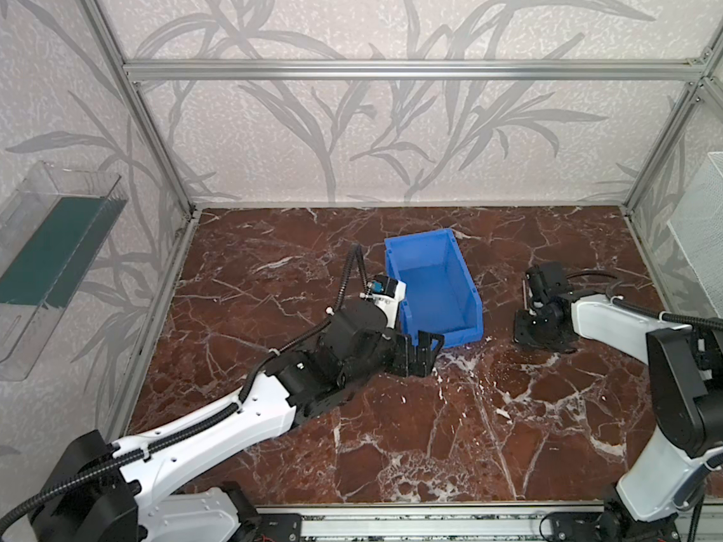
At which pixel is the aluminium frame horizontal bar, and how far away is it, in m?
(661, 70), 0.956 m
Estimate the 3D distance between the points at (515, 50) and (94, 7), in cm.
80.4
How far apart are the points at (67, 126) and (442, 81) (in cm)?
72.6
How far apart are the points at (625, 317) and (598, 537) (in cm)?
40.4
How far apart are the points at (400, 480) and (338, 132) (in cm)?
75.5
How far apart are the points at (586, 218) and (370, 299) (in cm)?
77.3
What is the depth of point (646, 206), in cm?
122.8
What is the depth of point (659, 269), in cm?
116.5
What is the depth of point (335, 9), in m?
0.894
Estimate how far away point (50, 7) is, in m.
0.783
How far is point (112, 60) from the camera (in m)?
0.920
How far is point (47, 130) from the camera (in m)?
0.785
